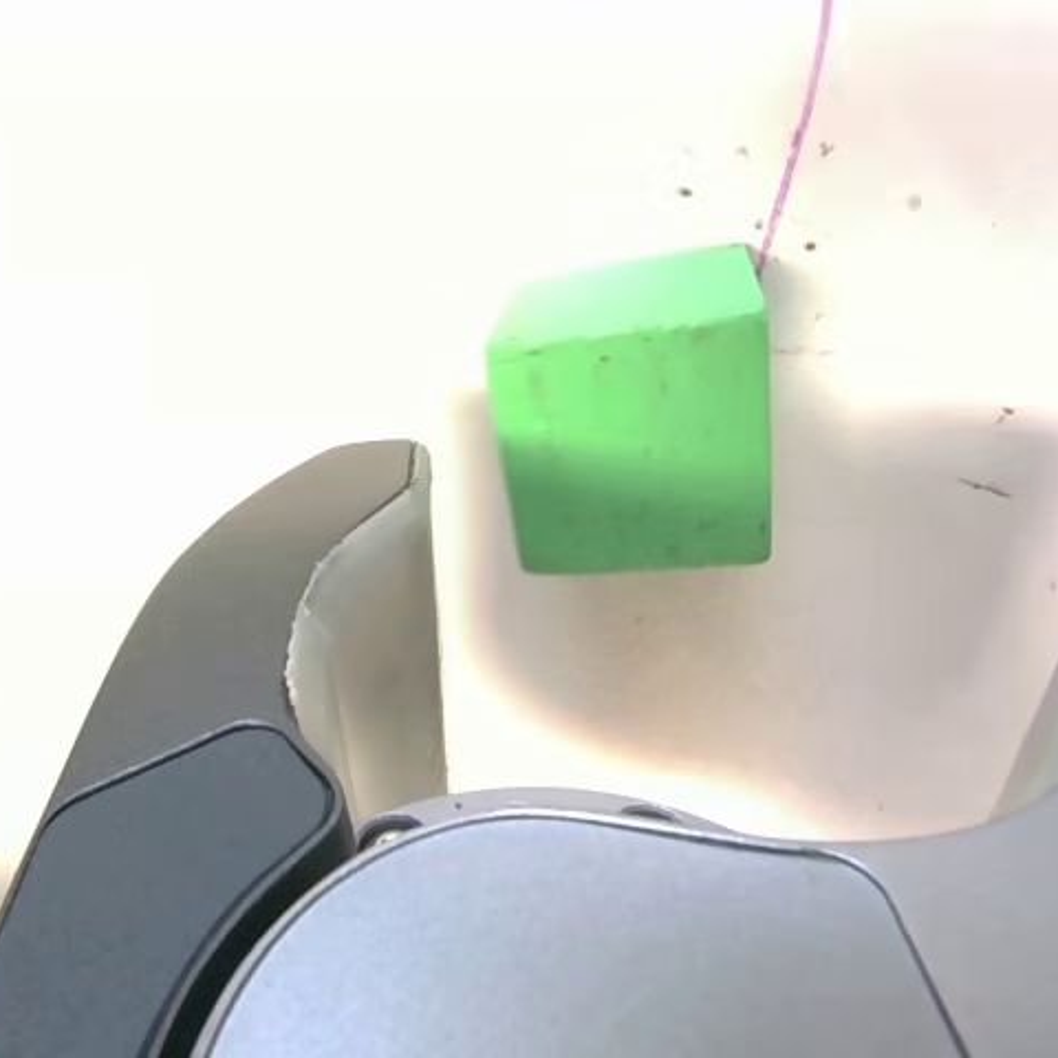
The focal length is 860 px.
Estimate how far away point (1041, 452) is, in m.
0.154
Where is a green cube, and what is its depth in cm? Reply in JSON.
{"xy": [627, 369], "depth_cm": 12.4}
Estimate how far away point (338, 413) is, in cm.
18.2
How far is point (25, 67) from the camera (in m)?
0.159
